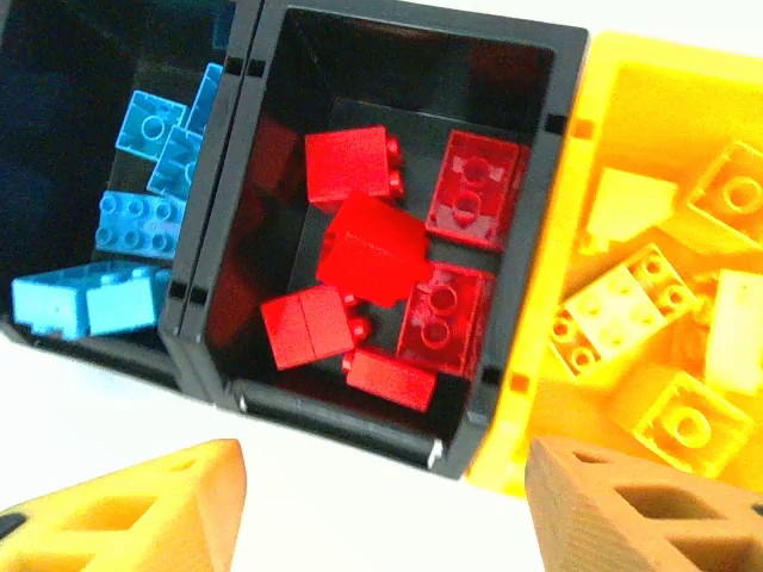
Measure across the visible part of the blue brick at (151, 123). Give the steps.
Actual size ≈ 3.2 cm
Opposite edges: (140, 157), (161, 98)
Size in the image = sqrt((161 - 140)^2 + (157 - 98)^2) = 63 px
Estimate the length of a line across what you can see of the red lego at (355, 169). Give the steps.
Actual size ≈ 4.6 cm
Opposite edges: (307, 174), (400, 165)
Size in the image = sqrt((400 - 307)^2 + (174 - 165)^2) = 93 px
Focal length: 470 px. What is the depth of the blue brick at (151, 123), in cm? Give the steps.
Depth = focal length * actual size / size in the image = 470 * 3.2 / 63 = 23.9 cm
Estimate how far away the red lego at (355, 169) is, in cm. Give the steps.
Depth = focal length * actual size / size in the image = 470 * 4.6 / 93 = 23.2 cm
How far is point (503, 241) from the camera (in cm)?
18.8
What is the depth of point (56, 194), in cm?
23.9
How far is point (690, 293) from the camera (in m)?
0.201
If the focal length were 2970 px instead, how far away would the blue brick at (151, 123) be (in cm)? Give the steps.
Depth = focal length * actual size / size in the image = 2970 * 3.2 / 63 = 150.9 cm
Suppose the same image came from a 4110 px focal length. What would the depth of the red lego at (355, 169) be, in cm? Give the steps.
Depth = focal length * actual size / size in the image = 4110 * 4.6 / 93 = 203.3 cm
